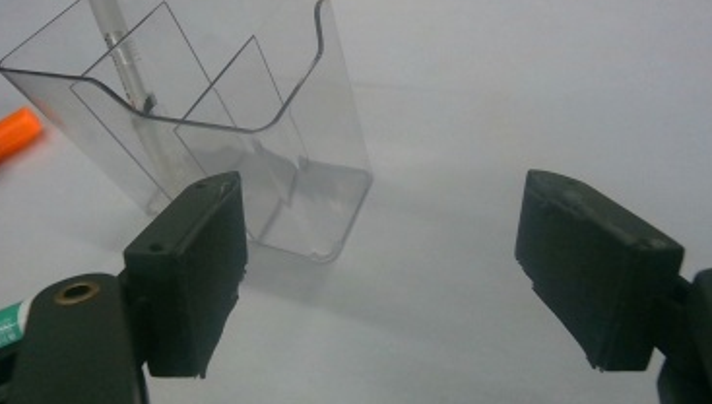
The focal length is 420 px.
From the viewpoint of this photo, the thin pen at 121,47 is 170 mm away.
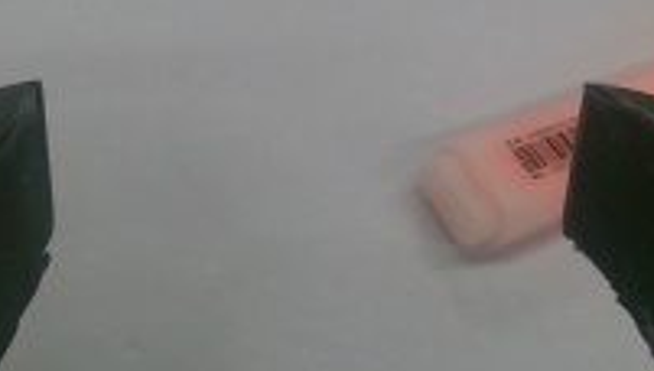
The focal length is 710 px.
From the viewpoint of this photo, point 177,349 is 136 mm away.
